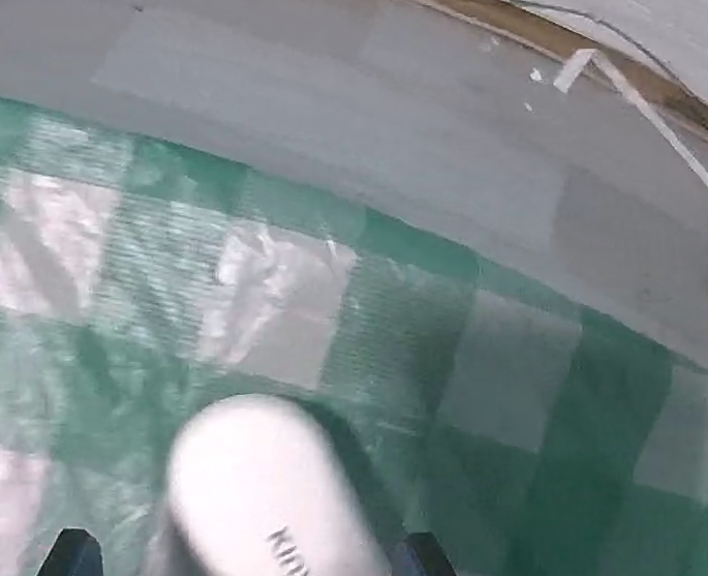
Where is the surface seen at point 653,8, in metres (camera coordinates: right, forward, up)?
(0.324, 0.578, 0.301)

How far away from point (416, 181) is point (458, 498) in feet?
1.617

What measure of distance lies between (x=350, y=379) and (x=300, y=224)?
39 millimetres

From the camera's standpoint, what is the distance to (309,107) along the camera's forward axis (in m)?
0.626

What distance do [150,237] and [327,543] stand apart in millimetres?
83

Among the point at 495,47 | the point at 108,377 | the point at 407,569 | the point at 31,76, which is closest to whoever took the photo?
the point at 407,569

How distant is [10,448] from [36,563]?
1.17 inches

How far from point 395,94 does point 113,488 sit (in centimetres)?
57.2

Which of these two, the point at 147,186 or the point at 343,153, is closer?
the point at 147,186

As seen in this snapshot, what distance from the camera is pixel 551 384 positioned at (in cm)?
15.6

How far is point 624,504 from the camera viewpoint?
0.158 meters

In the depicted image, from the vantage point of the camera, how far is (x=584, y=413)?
15.7cm

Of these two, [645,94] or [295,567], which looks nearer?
[295,567]

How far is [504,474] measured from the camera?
0.155 metres

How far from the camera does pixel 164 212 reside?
0.151 metres

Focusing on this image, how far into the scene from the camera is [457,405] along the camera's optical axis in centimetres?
15.4

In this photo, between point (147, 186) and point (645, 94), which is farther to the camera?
point (645, 94)

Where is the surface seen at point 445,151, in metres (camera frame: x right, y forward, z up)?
(0.095, 0.634, 0.139)

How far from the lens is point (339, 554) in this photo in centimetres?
12.4

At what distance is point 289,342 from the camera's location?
15.1 centimetres

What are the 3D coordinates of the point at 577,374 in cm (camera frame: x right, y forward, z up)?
(5.8, 15.6, -2.0)

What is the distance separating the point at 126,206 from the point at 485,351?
95 mm

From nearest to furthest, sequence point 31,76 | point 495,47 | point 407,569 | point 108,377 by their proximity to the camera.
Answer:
point 407,569 < point 108,377 < point 31,76 < point 495,47
